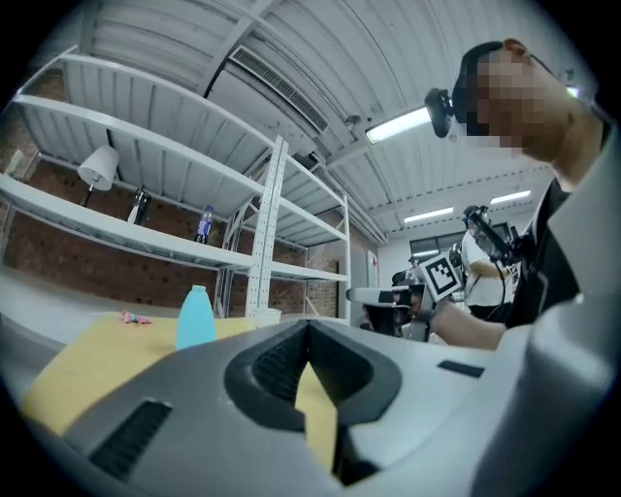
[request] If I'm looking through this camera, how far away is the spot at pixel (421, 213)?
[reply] 325 cm.
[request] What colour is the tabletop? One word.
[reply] Yellow
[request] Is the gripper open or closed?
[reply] Slightly open, tips close together
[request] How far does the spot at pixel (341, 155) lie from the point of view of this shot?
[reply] 189 cm.
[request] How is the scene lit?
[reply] It is brightly lit by long ceiling lights.
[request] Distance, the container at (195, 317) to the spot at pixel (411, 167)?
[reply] 304 cm.
